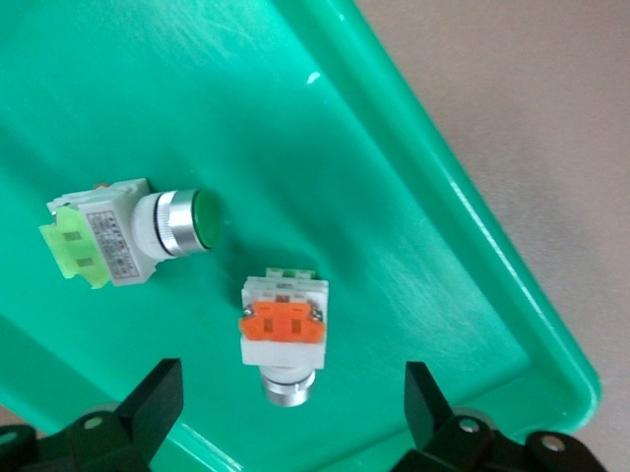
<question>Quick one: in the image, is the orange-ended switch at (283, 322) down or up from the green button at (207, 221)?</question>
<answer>down</answer>
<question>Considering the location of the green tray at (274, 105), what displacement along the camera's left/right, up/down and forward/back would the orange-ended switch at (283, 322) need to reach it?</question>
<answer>0.3 cm to the left, 8.8 cm up, 1.0 cm back</answer>
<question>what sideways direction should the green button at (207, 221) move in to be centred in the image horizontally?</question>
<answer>right</answer>
